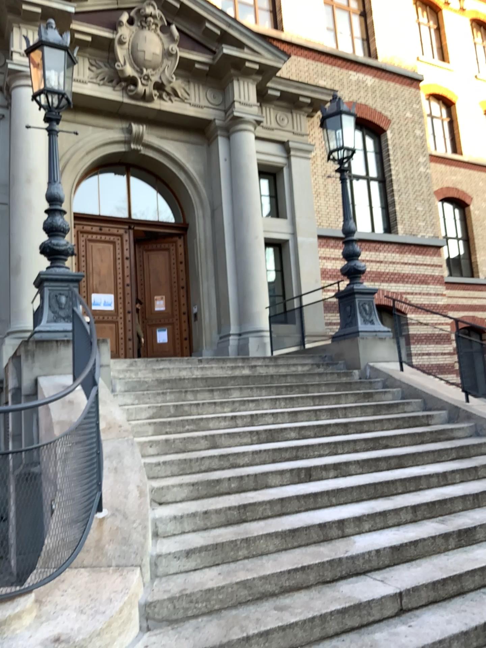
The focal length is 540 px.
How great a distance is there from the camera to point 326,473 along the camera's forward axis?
4539mm

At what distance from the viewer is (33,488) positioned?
2672 millimetres

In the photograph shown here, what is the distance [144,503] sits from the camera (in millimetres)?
3488

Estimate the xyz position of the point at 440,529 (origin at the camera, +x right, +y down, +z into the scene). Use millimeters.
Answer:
(1412, 1508, 3836)

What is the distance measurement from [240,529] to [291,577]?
478 mm

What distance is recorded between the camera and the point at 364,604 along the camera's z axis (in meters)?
3.06

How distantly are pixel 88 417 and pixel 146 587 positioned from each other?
1.04 meters

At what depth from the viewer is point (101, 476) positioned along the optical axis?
3715mm

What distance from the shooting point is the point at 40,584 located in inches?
108

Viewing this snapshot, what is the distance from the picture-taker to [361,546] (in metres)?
3.54

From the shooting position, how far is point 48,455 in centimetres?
273

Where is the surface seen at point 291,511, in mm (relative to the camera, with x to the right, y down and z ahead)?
(360, 1422, 3945)

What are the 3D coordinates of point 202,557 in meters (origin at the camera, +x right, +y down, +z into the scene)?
(-0.24, 1.48, 3.33)

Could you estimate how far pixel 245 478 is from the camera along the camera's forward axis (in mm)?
4301
